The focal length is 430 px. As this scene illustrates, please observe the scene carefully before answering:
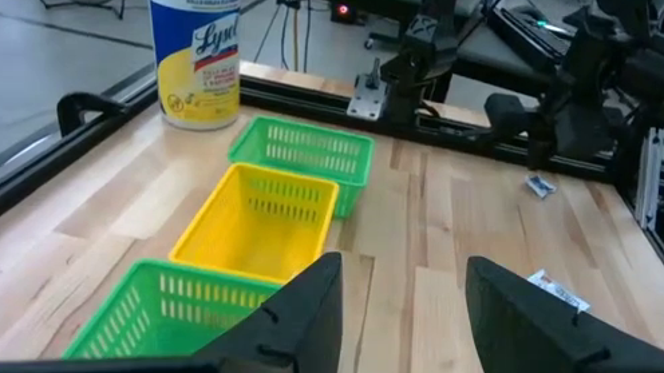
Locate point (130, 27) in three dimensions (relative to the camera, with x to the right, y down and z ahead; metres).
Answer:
(-1.517, -1.205, 3.447)

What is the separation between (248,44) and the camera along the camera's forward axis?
10.627ft

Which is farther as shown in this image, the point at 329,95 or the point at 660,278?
the point at 329,95

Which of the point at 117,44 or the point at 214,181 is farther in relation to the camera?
the point at 117,44

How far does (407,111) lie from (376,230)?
0.803 ft

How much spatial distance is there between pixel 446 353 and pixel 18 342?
33.3cm

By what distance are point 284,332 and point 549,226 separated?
1.825 feet

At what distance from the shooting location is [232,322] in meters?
0.352

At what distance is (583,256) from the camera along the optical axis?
499mm

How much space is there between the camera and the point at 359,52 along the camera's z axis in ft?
11.577

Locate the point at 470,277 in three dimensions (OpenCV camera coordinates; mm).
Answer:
(33, 22, 100)

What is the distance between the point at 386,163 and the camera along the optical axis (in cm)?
61.7

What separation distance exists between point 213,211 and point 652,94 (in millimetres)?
471

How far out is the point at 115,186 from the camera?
499 millimetres

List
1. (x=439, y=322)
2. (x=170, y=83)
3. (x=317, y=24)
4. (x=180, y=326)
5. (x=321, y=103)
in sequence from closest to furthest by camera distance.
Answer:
1. (x=180, y=326)
2. (x=439, y=322)
3. (x=170, y=83)
4. (x=321, y=103)
5. (x=317, y=24)

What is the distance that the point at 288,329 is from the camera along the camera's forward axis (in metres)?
0.067

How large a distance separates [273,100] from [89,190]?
0.984ft

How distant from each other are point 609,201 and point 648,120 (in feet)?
0.418

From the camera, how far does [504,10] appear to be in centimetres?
115.3

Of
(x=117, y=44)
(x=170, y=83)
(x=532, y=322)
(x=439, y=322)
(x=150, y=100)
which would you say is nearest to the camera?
(x=532, y=322)

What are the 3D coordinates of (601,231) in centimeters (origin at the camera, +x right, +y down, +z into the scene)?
(36.1, 6.1, 54.7)

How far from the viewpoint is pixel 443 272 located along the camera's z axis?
44.9cm
